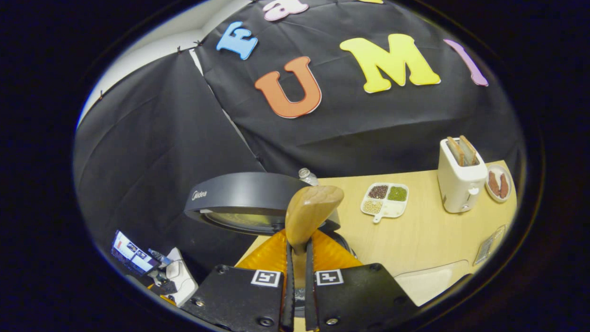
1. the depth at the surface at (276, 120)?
77 cm.
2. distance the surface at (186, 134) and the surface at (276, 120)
57 cm.
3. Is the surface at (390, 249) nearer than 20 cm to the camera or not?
No.
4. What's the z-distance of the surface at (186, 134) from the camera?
74 cm.
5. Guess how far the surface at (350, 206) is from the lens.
53 cm.
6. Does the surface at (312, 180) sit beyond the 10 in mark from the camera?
Yes.
